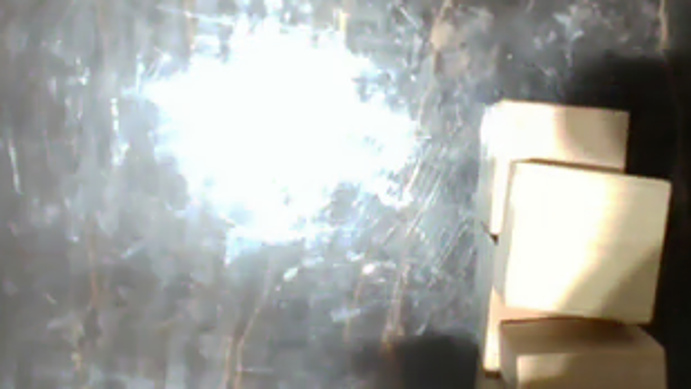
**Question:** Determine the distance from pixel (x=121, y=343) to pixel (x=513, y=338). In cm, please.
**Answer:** 11.5

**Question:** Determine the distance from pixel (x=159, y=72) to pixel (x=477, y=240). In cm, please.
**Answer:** 9.2

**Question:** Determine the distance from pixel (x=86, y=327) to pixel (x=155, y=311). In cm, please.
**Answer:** 1.8

